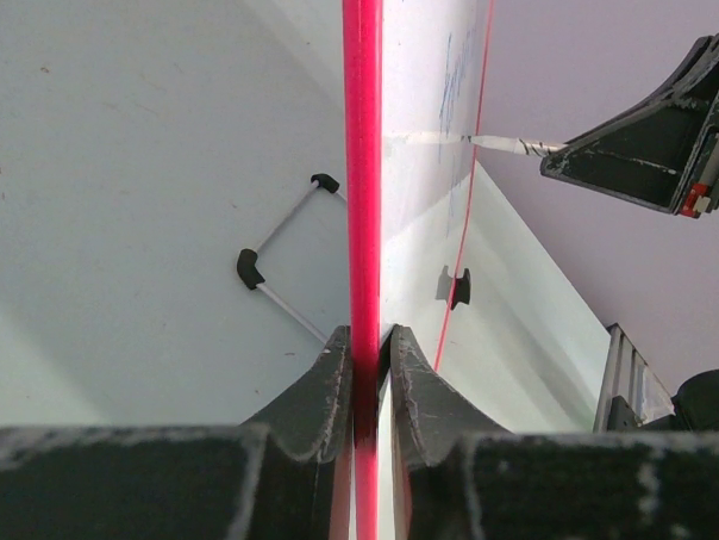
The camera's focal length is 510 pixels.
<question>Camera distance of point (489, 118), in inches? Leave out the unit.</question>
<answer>30.1</answer>
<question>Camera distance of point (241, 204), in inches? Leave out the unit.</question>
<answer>13.8</answer>
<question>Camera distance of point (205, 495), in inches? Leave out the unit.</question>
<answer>1.3</answer>
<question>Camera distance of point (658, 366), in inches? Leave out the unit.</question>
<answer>29.6</answer>
